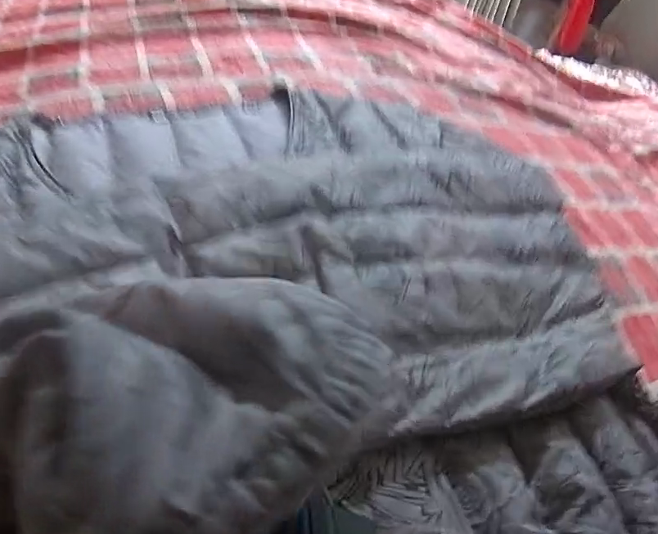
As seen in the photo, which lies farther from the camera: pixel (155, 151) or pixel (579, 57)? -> Pixel (579, 57)
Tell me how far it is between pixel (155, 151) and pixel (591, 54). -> 103 inches
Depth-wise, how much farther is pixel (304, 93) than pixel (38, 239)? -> 6 inches
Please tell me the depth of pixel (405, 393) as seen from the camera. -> 7 inches
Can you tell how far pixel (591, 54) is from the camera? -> 86 inches
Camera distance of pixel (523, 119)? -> 17 inches
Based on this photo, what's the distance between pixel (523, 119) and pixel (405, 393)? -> 14 inches
